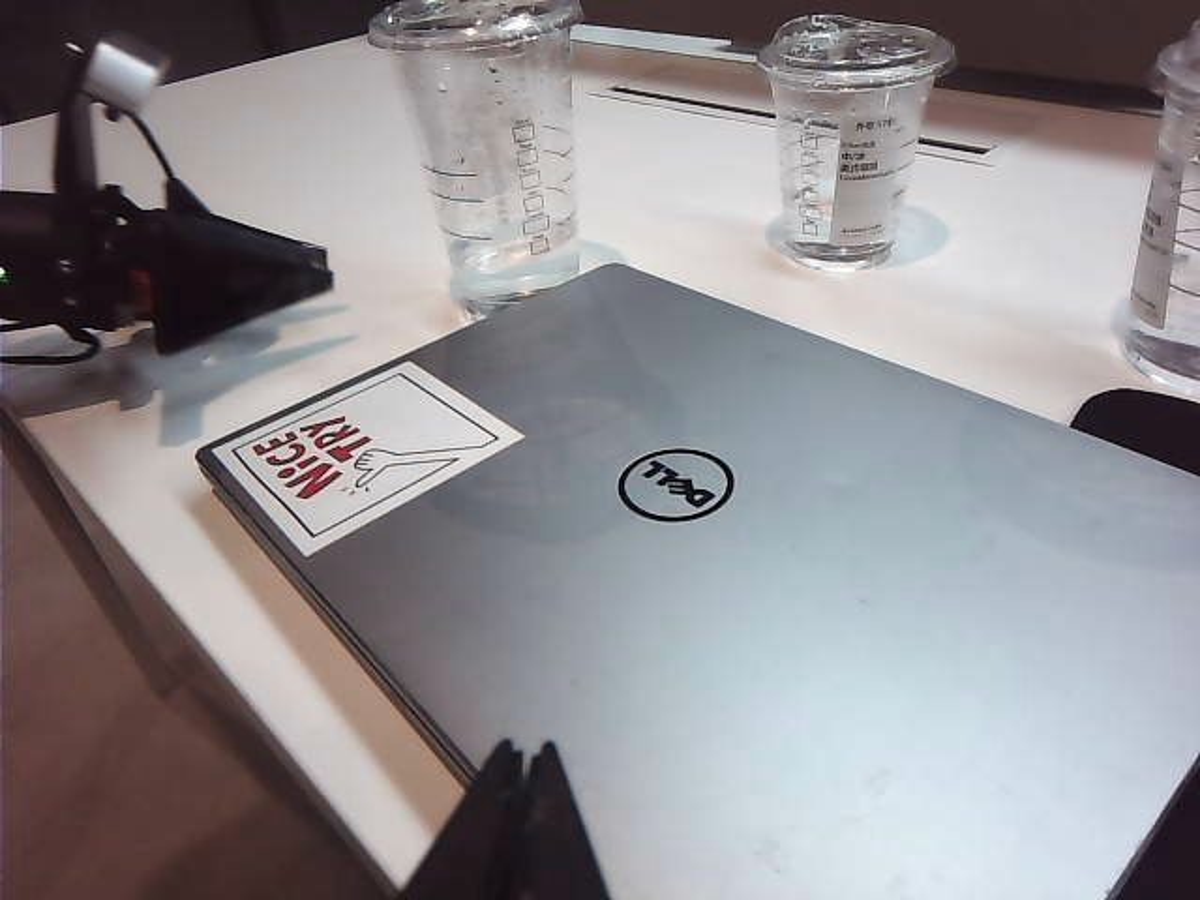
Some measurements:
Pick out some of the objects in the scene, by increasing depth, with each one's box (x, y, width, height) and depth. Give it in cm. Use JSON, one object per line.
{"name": "gray laptop", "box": [199, 266, 1001, 634], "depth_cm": 24.2}
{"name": "clear plastic cup", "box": [369, 0, 212, 317], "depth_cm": 36.5}
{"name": "clear plastic cup", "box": [758, 15, 196, 255], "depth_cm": 39.9}

